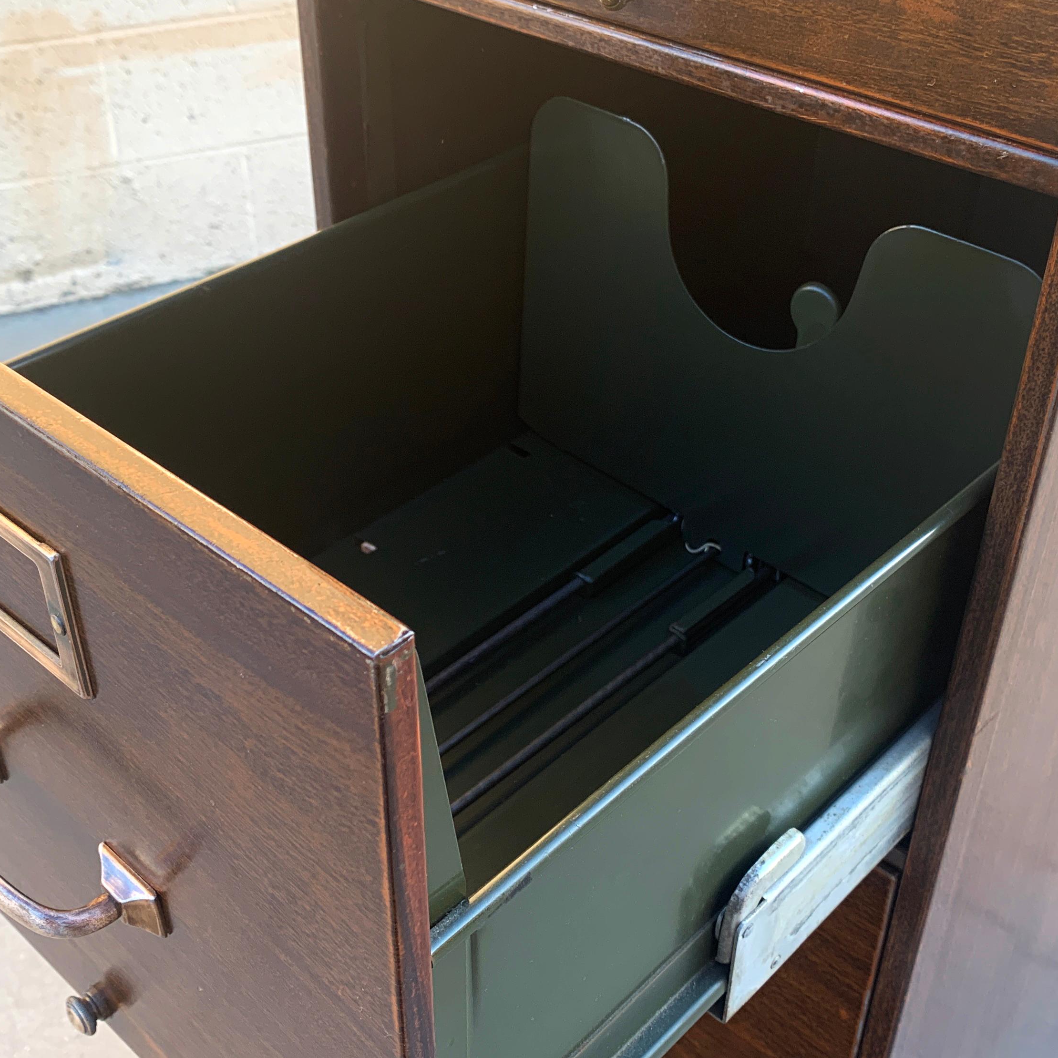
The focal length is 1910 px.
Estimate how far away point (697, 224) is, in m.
0.915
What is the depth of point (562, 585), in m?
0.845
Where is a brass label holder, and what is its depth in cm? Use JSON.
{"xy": [9, 532], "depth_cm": 53.5}
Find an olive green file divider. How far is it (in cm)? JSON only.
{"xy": [740, 399], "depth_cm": 83.1}
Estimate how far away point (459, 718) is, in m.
0.783
